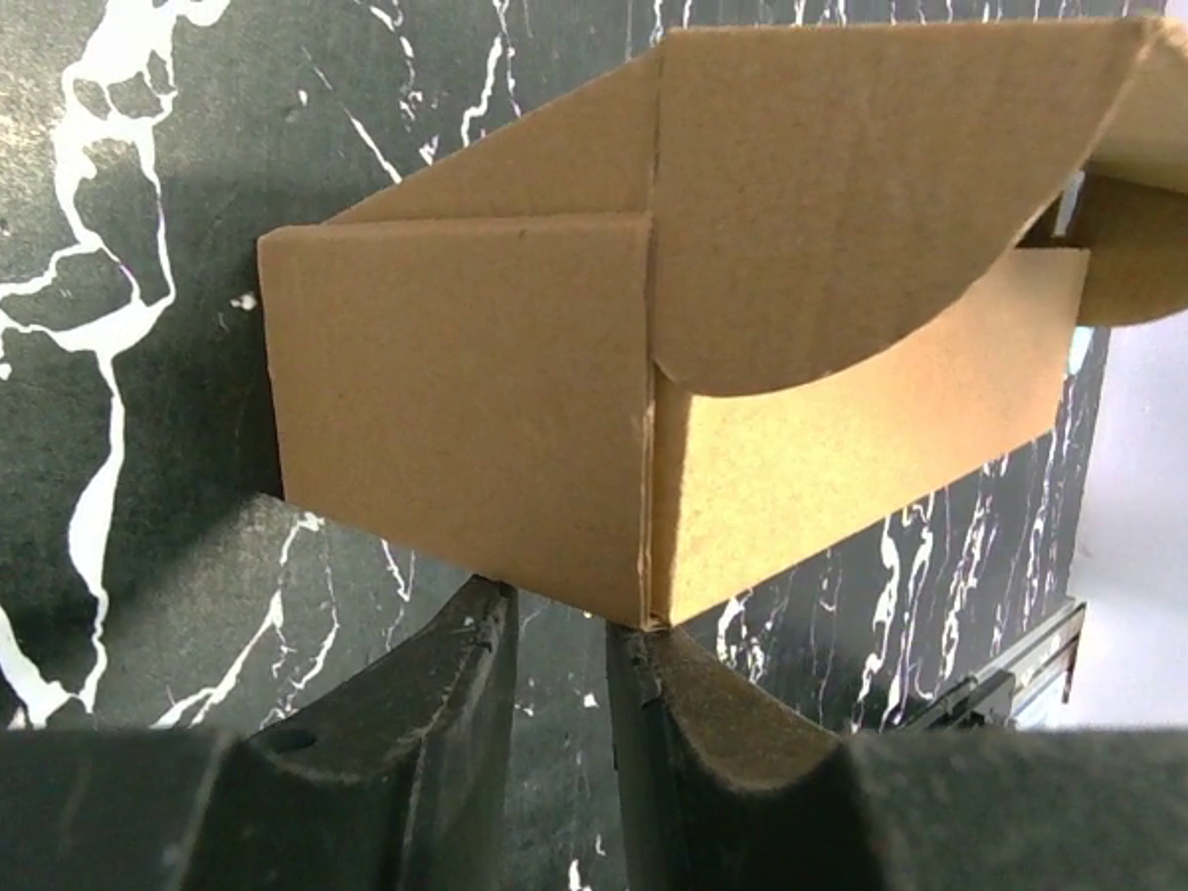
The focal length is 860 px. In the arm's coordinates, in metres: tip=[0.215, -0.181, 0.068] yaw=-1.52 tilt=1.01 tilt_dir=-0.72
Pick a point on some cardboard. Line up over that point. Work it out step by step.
Cardboard: pixel (682, 327)
Where the gripper would land: (370, 527)
Offset right in the image ~ -0.023 m (as if seen from straight overhead; perspective puts the point's pixel right of the landing spot)
Offset up in the image ~ 0.046 m
Image right, in the arm's axes = (cos(yaw), sin(yaw)) = (cos(-1.52), sin(-1.52)) = (0.051, -0.999)
Image up, in the arm's axes = (-sin(yaw), cos(yaw)) = (0.999, 0.051)
Move = offset right * image right + offset up * image up = -0.023 * (0.051, -0.999) + 0.046 * (0.999, 0.051) = (0.045, 0.025) m
Goal = tip + move = (0.215, -0.181) + (0.045, 0.025) = (0.260, -0.156) m
Distance to move = sqrt(0.045**2 + 0.025**2) = 0.051 m
Lined up before moving (within 0.02 m)? 0.051 >= 0.02, so no
